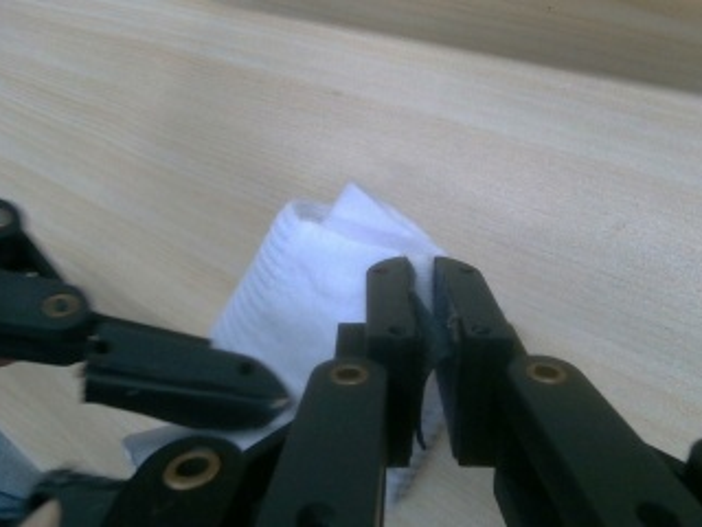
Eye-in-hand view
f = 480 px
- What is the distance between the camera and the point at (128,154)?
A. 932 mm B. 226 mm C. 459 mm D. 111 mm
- B
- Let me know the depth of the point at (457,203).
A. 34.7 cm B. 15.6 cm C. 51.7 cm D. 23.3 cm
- B
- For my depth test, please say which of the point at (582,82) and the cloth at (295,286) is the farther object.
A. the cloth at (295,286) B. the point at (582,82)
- B
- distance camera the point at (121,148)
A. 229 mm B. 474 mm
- A
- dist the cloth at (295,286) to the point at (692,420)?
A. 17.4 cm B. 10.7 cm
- B
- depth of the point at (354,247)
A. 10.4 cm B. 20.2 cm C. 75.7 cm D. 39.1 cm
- A
